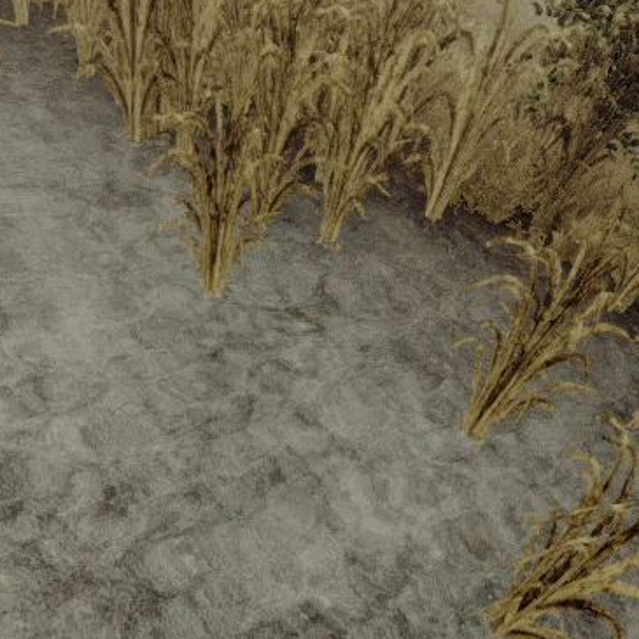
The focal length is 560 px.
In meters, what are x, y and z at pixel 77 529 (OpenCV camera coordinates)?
(-0.95, 0.84, 2.19)

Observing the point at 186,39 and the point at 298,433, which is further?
the point at 186,39

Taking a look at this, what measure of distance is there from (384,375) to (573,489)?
1.22 m

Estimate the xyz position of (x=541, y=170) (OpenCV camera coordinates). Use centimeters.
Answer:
(191, -124, 484)

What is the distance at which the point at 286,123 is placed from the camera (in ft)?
11.5

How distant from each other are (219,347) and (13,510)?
49.9 inches

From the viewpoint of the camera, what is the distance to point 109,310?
3.13m

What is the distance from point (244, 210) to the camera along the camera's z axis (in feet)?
13.7

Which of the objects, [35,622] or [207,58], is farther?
[207,58]

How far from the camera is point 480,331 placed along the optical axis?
377cm

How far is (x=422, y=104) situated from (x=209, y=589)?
14.6ft

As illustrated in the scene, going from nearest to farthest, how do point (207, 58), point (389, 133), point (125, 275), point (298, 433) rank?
point (298, 433), point (125, 275), point (207, 58), point (389, 133)

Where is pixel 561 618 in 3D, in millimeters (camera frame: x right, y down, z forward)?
(1088, 1347, 2320)

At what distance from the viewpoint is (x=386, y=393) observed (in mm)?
3138

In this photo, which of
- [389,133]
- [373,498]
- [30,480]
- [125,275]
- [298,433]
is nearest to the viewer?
[30,480]

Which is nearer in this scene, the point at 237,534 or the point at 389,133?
the point at 237,534

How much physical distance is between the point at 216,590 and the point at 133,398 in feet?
3.40

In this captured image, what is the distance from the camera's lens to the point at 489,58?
13.0 feet

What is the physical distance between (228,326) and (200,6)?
6.91 ft

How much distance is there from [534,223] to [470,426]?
104 inches

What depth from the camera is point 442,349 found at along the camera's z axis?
139 inches

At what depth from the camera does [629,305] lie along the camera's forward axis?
4.31 m

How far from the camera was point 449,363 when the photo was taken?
3454mm
